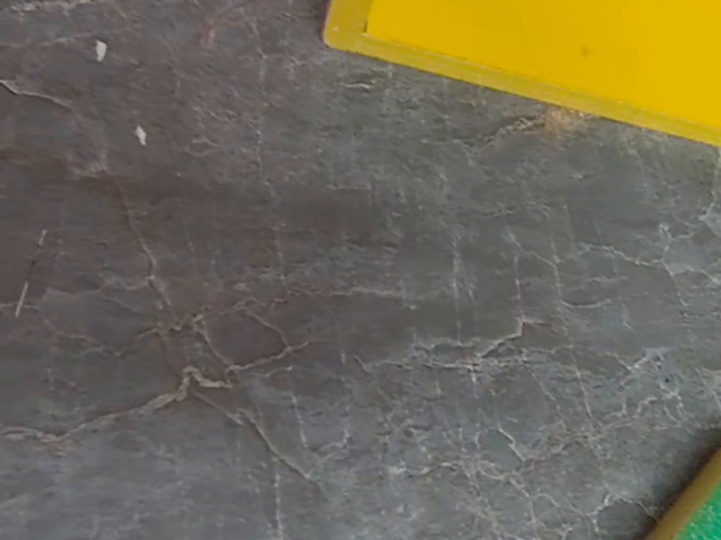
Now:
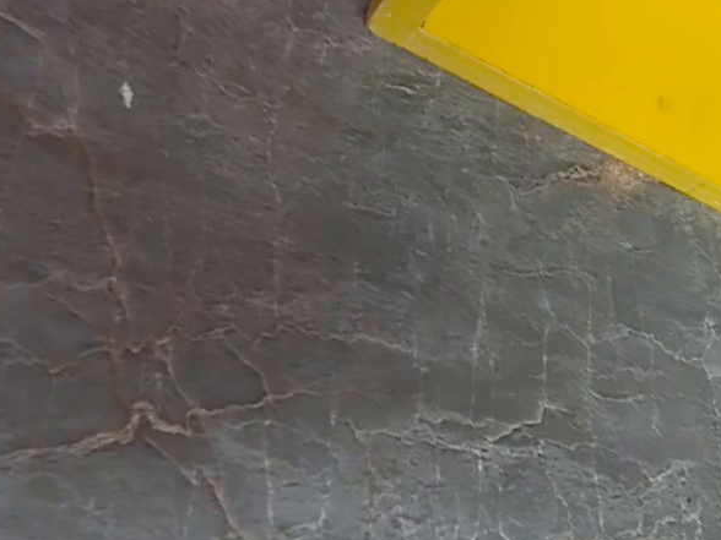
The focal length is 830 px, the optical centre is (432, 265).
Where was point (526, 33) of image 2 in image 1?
[455, 18]
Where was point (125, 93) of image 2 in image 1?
[140, 134]
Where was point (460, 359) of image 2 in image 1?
[443, 294]
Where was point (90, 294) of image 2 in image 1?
[136, 292]
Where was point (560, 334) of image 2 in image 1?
[528, 260]
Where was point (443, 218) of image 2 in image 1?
[411, 183]
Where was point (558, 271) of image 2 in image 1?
[518, 208]
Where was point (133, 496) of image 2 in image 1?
[193, 439]
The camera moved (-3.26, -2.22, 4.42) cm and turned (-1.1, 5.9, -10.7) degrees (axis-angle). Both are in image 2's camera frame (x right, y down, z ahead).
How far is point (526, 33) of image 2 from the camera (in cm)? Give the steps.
Same point in image 1: (455, 18)
Lens distortion: small, but non-square pixels can throw off triangulation
Estimated depth ≈ 23.5 cm
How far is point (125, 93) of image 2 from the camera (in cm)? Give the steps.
Same point in image 1: (140, 134)
Lens distortion: small, but non-square pixels can throw off triangulation
Estimated depth ≈ 20.2 cm
